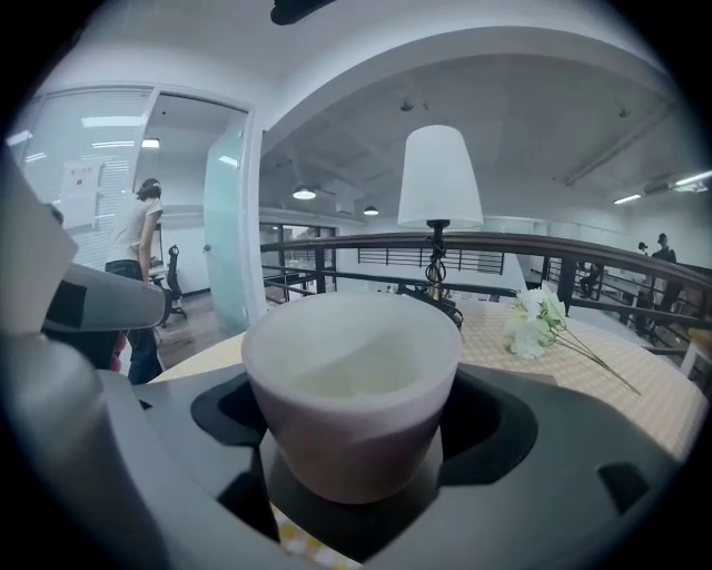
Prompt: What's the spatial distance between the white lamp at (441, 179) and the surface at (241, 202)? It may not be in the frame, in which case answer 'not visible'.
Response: 1.59 meters

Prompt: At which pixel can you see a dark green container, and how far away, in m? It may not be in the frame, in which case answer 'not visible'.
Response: not visible

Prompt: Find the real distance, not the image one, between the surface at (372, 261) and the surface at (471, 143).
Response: 4.95 meters

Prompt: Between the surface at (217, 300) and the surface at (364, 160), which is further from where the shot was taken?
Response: the surface at (364, 160)

